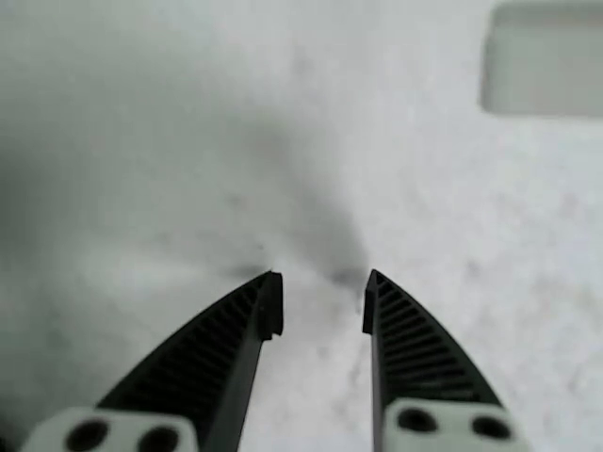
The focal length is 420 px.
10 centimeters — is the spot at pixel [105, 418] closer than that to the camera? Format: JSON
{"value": true}
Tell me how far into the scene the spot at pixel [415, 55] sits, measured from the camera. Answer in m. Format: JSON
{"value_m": 0.146}
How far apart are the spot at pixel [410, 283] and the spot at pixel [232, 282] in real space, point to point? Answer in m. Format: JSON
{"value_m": 0.074}
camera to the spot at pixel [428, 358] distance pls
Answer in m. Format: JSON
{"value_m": 0.094}
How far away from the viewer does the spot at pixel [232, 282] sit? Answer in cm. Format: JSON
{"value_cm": 17.7}
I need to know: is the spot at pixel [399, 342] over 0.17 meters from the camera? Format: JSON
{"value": false}
